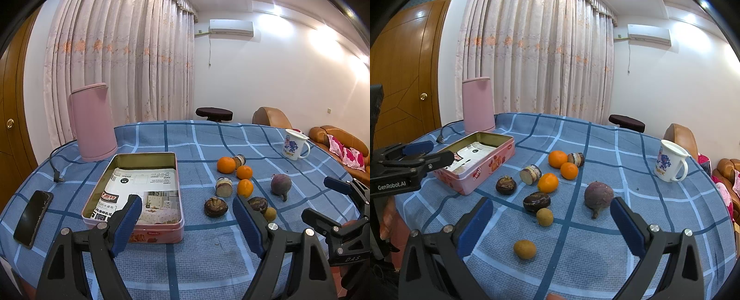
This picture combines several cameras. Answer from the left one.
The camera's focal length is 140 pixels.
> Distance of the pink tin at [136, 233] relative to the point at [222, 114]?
2.195 m
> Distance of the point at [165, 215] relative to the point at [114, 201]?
0.103 m
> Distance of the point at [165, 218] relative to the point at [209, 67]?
2.805 m
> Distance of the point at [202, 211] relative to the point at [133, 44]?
1.538 m
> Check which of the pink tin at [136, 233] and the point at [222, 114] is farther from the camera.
the point at [222, 114]
